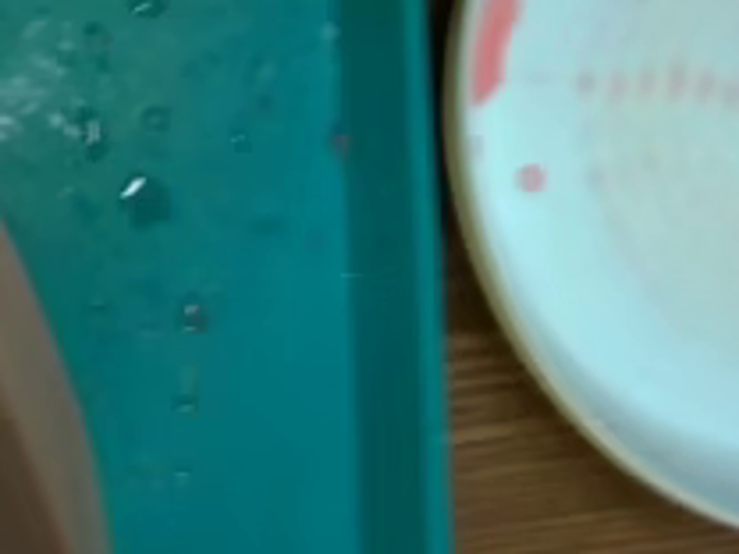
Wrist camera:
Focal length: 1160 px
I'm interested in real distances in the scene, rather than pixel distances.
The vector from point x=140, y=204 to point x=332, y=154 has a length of 4.3 centimetres.
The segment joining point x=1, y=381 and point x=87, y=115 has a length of 16.0 centimetres.
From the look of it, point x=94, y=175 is 23.4 centimetres from the camera.
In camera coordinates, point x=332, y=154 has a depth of 25.2 centimetres.
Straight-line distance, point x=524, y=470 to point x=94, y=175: 11.7 centimetres.
